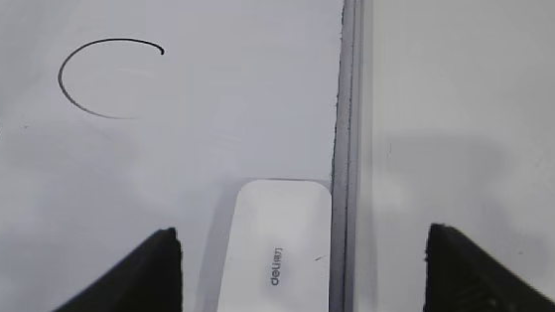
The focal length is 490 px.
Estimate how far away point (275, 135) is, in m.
0.380
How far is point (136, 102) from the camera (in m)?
0.401
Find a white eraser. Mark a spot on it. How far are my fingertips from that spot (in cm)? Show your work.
Where the fingertips would meet: pixel (302, 259), depth ≈ 12.1 cm
White eraser: pixel (273, 288), depth ≈ 27.2 cm
Ahead = object depth - fingertip depth = 27.2 - 12.1 = 15.1 cm
Right of the fingertips ≈ -1.8 cm
Down from the fingertips ≈ 4.8 cm
Straight-line distance = √(ahead² + right² + down²) = √(15.1² + (-1.8)² + 4.8²) = 15.9 cm
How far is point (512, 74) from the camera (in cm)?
42.5
